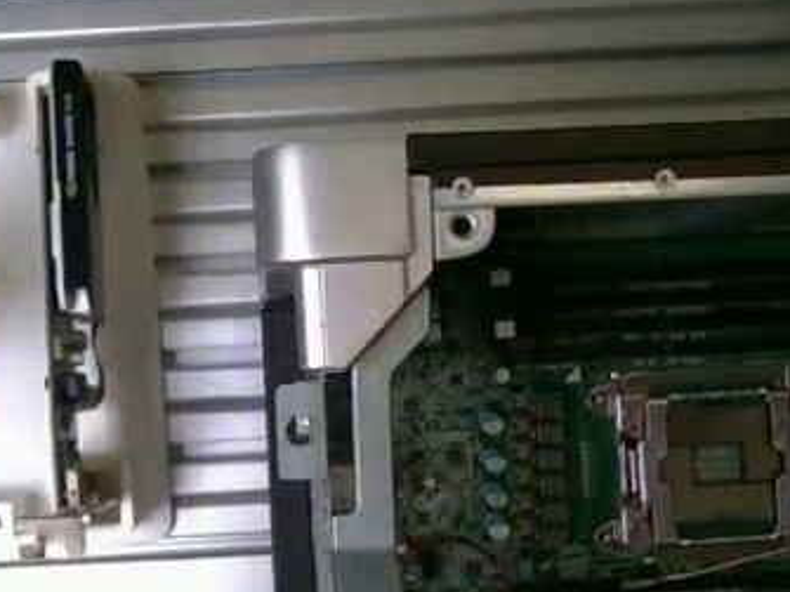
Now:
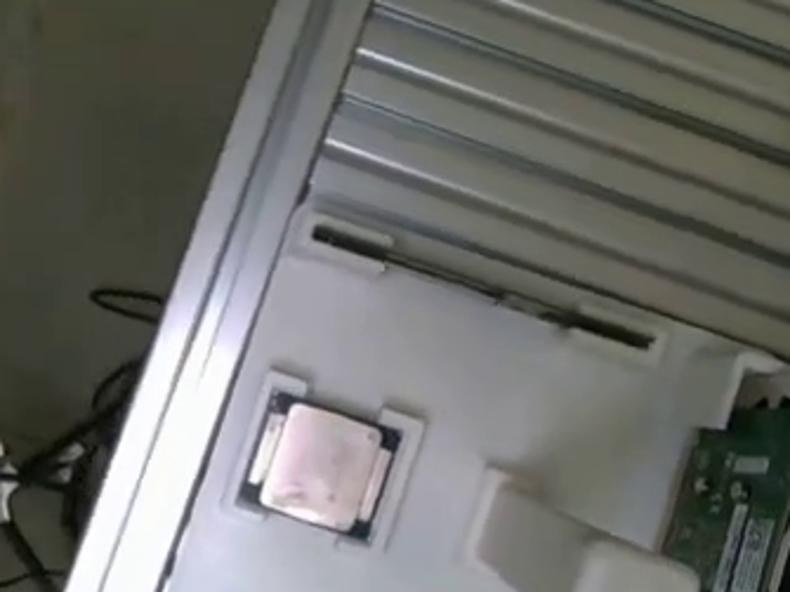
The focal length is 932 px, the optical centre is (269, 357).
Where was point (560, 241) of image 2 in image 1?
out of view
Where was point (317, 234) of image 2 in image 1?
out of view
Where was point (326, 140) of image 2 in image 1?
out of view
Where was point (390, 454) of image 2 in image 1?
out of view
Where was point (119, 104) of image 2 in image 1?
out of view
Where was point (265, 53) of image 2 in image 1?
out of view
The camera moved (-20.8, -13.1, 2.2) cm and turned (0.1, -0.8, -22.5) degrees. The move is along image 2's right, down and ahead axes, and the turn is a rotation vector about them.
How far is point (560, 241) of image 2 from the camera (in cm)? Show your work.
Match in image 1: out of view, so can't triangulate
Estimated depth ≈ 37.6 cm
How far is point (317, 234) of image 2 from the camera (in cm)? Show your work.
Match in image 1: out of view, so can't triangulate
Estimated depth ≈ 35.0 cm
